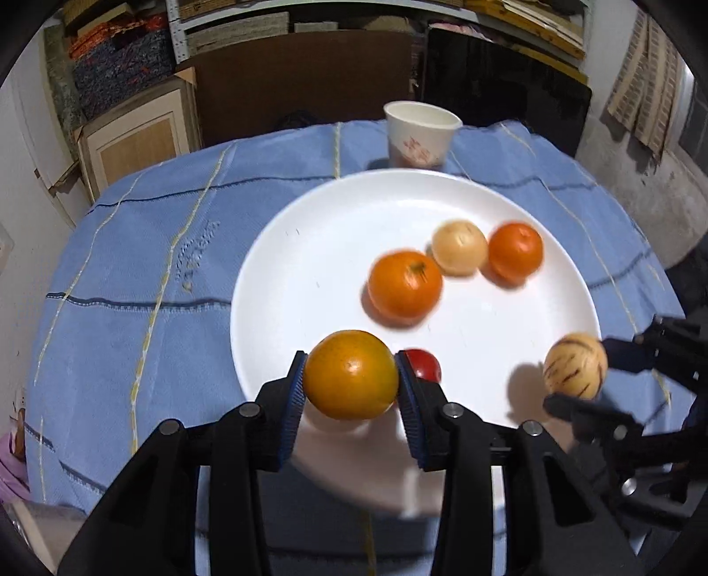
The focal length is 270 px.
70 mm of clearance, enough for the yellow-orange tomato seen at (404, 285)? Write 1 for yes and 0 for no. 1
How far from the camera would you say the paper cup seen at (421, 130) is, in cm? about 19.7 cm
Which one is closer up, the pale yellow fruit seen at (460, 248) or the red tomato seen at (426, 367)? the red tomato
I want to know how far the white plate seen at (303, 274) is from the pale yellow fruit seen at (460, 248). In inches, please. about 4.4 in
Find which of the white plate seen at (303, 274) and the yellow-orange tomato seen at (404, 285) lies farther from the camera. the white plate
